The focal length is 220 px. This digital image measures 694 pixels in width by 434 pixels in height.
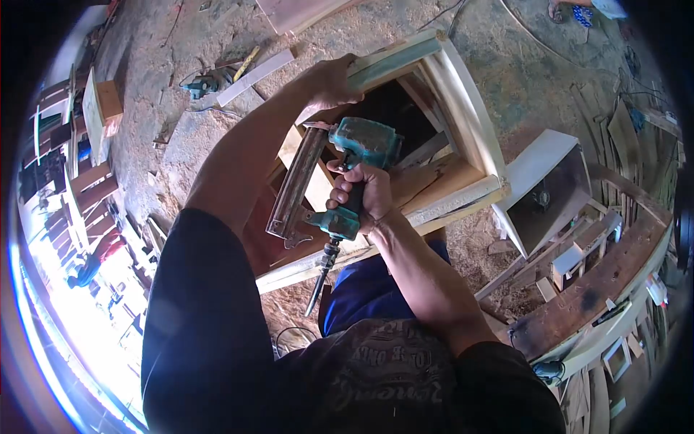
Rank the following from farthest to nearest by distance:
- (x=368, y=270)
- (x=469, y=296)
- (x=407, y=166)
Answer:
(x=407, y=166) > (x=368, y=270) > (x=469, y=296)

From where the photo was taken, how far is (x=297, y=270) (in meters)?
0.53

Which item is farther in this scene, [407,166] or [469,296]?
[407,166]

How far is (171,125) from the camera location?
1182 mm

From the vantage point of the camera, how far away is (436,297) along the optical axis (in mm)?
301

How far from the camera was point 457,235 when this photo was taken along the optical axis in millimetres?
1192

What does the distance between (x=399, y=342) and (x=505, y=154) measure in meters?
1.13

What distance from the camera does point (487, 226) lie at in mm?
1120

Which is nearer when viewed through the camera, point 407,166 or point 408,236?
point 408,236

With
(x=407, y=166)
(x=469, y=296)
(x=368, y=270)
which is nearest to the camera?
(x=469, y=296)

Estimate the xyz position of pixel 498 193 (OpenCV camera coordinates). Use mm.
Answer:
(276, -51, 359)

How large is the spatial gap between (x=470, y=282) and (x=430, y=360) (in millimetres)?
1290

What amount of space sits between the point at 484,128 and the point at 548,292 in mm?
971

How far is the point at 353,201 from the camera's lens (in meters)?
0.34

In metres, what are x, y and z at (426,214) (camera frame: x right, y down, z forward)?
(0.137, -0.010, 0.408)

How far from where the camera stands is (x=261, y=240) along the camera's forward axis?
65.1 centimetres

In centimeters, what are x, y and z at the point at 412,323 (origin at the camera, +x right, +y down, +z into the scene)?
(9.7, 17.6, 33.8)

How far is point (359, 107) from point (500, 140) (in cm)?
81.1

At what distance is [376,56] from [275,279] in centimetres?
55.0

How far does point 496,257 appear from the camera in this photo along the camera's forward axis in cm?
119.1

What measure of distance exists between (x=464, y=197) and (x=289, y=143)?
341mm

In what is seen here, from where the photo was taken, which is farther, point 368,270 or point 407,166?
point 407,166

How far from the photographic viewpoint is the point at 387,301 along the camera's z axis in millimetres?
525
